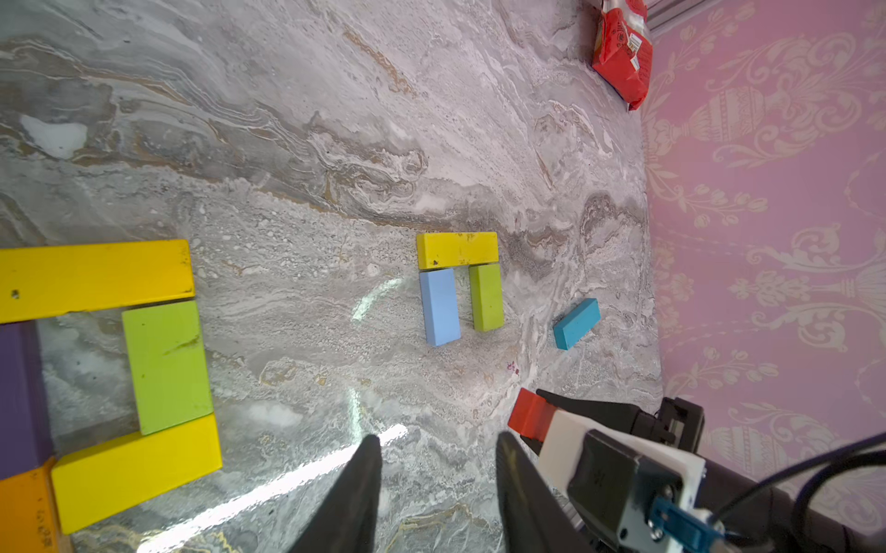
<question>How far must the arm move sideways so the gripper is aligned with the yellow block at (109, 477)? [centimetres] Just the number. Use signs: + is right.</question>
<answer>-15.8</answer>
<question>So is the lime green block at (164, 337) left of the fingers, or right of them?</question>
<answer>left</answer>
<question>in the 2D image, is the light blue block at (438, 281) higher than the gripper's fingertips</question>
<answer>Yes.</answer>
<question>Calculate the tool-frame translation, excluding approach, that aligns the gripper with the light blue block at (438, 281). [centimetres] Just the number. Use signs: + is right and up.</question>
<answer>[-0.1, -4.1]</answer>
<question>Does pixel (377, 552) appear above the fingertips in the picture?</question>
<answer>No.</answer>
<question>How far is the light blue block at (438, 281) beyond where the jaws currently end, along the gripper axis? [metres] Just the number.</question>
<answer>0.176</answer>
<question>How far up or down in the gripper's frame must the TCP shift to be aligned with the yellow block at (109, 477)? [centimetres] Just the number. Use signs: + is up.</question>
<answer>-6.1</answer>
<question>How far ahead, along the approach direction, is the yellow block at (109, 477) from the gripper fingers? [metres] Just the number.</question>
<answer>0.029</answer>
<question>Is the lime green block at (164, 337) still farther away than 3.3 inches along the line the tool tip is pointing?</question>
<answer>No.</answer>
